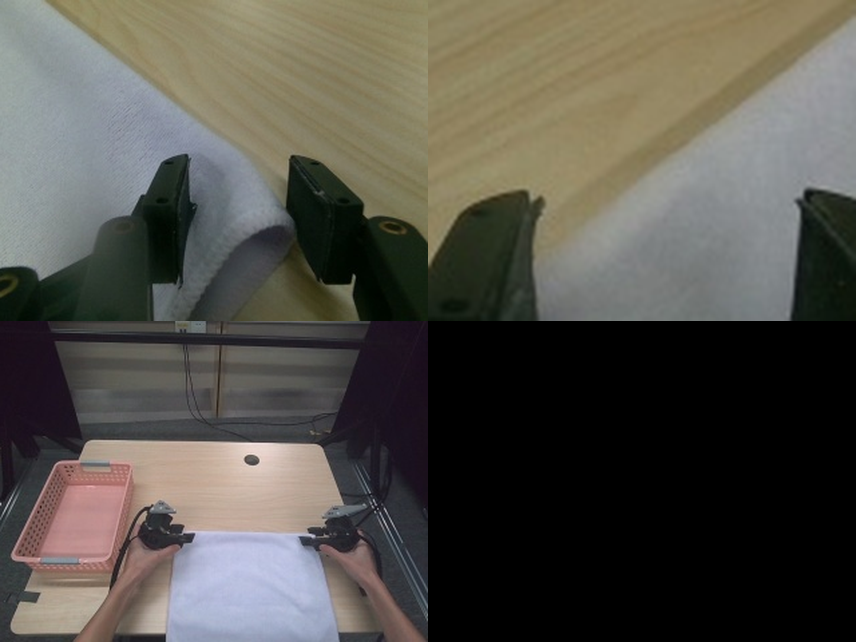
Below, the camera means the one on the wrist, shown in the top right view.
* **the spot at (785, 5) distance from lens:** 19 centimeters
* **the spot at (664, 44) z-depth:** 17 centimeters
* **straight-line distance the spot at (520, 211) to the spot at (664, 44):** 9 centimeters
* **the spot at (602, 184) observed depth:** 15 centimeters
